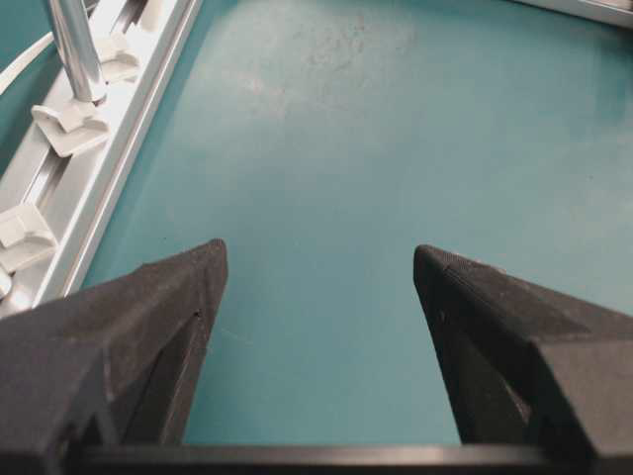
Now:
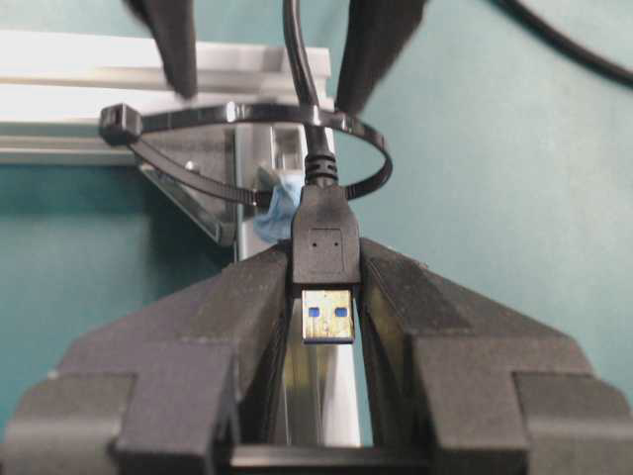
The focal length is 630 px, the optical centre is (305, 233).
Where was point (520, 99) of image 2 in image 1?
out of view
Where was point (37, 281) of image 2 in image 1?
[556, 64]
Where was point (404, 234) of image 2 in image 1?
out of view
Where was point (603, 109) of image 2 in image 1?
out of view
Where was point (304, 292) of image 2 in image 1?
out of view
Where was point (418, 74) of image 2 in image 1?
out of view
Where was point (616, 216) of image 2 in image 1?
out of view
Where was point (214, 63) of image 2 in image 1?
out of view
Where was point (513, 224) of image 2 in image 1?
out of view
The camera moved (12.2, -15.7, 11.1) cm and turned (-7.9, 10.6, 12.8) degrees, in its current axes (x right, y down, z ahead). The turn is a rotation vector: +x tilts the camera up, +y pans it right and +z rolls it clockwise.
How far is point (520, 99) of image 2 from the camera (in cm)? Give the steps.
Same point in image 1: out of view, so can't triangulate
Depth ≈ 25.9 cm
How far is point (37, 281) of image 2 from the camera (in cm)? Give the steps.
Same point in image 1: (556, 64)
Lens distortion: small
Corrected for the turn = (556, 64) rotated by (7.9, -10.6, -12.8) degrees = (387, -62)
Shift in x = 387 - 37 = 350 px
Pixels from centre = 387 - 305 = 82 px
Depth = (focal length · move right - pixels from centre · move ahead) / shift = (630 · 12.2 - 82 · 11.1) / 350 = (7686 - 910.2) / 350 = 6775.8 / 350 = 19.4 cm
